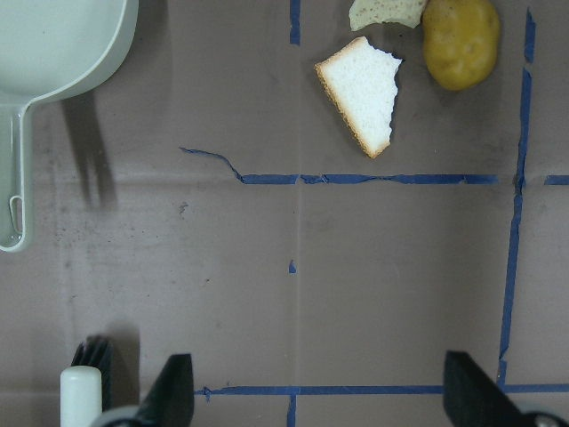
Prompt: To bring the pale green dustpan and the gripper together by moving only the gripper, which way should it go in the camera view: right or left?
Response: left

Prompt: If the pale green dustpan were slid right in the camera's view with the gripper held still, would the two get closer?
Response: yes

